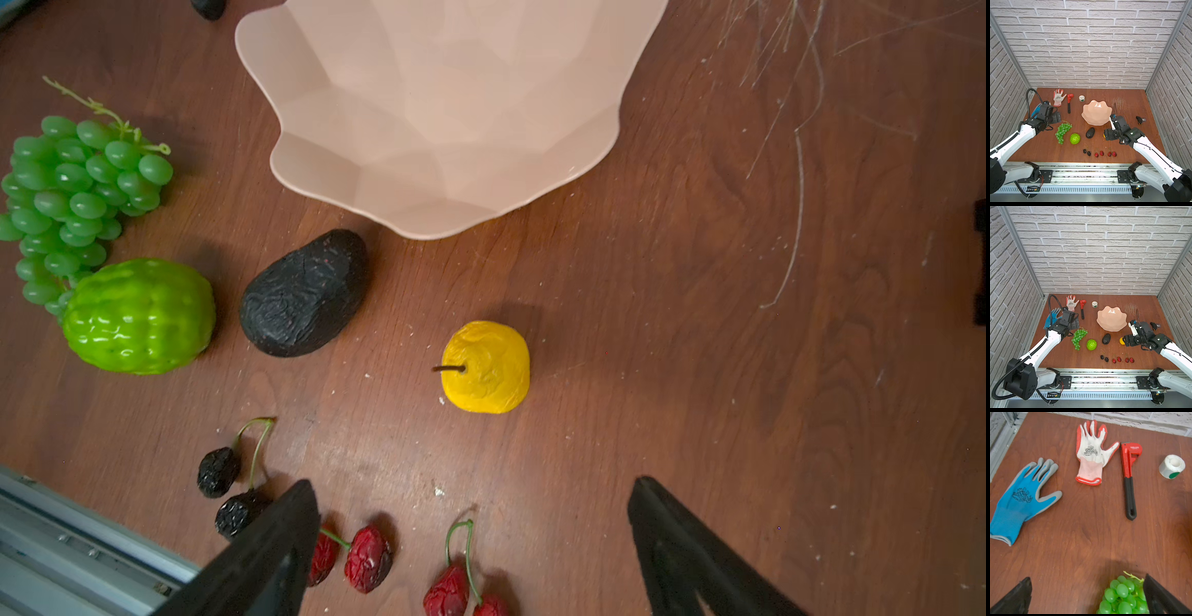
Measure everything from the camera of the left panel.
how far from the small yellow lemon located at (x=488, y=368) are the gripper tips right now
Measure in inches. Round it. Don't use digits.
four inches
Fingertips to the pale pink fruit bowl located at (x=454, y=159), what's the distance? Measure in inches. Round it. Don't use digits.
eight inches
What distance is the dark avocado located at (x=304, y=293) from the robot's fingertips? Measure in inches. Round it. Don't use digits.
six inches
